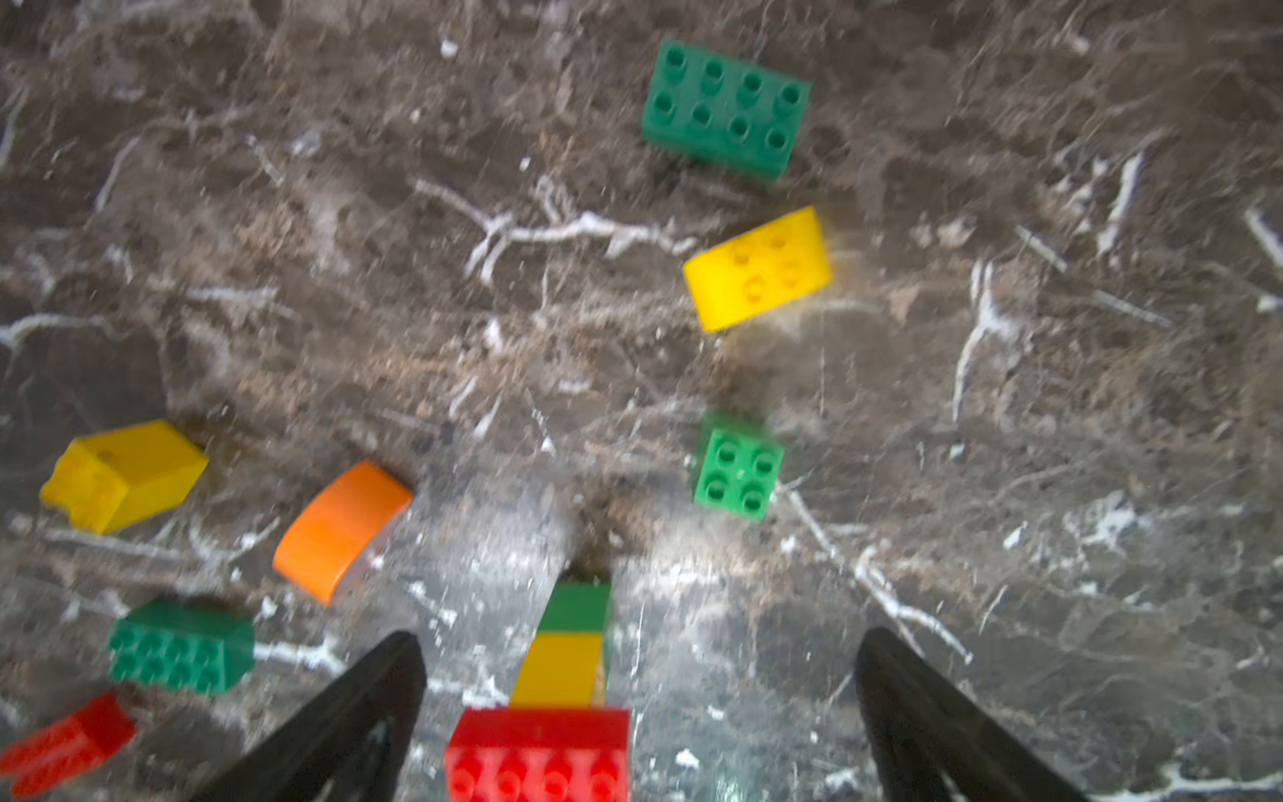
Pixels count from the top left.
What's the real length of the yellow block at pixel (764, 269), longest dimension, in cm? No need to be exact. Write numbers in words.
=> six centimetres
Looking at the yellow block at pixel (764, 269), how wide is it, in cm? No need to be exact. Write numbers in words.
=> three centimetres
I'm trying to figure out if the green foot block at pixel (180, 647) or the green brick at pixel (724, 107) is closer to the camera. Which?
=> the green brick
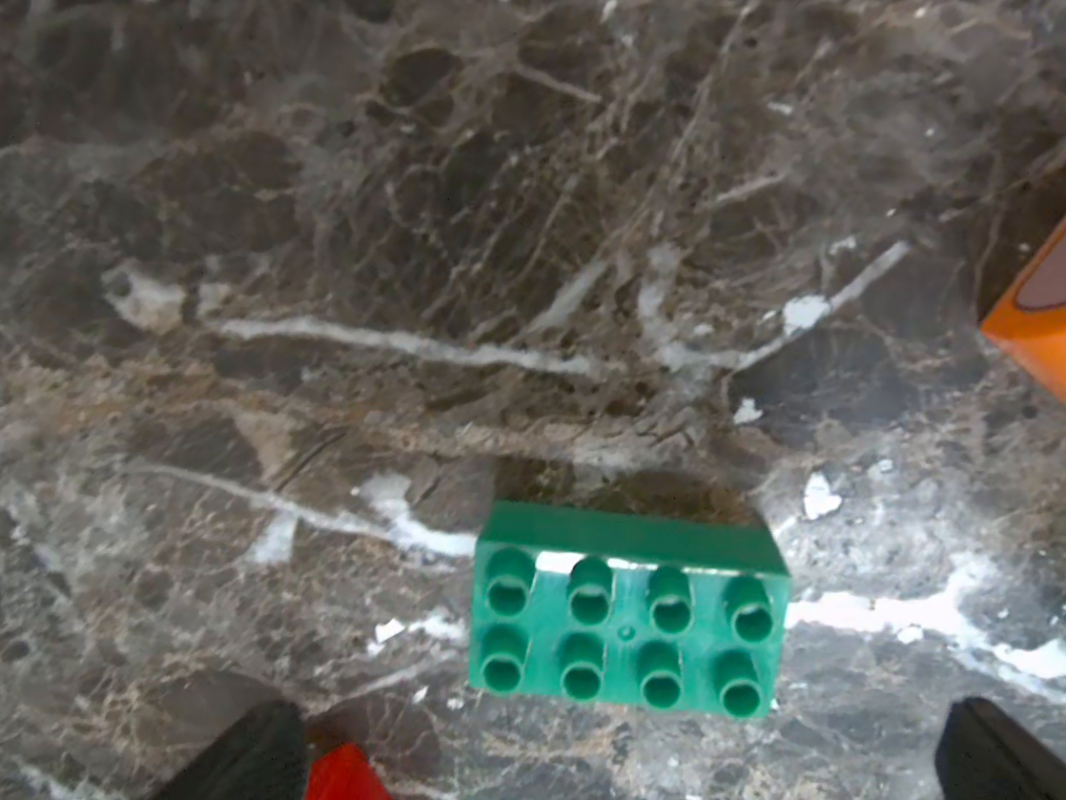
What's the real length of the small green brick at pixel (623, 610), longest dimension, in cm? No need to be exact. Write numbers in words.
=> six centimetres
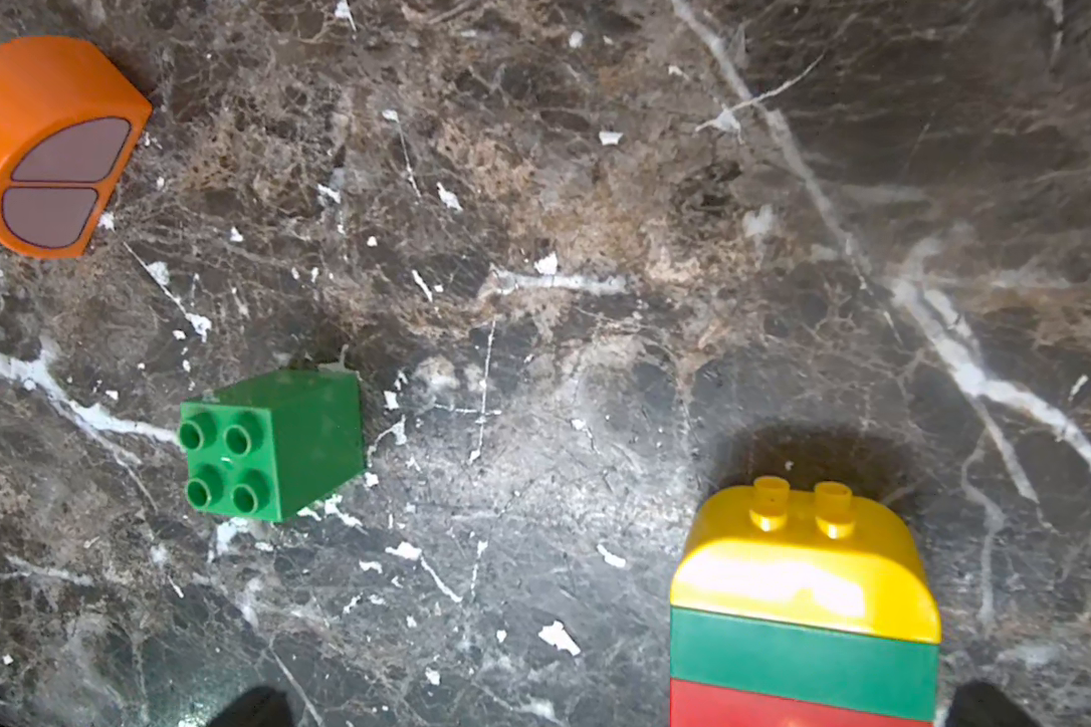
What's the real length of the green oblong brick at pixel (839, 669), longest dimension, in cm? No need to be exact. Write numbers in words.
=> six centimetres
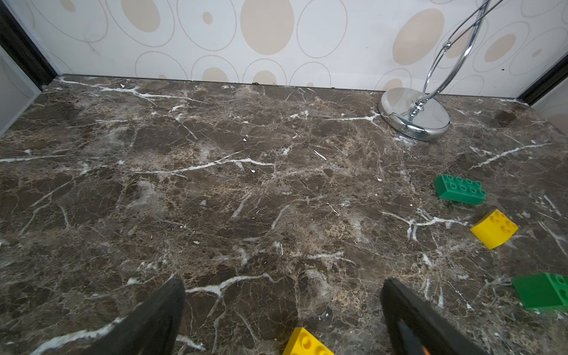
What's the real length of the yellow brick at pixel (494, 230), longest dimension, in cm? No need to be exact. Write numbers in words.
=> five centimetres
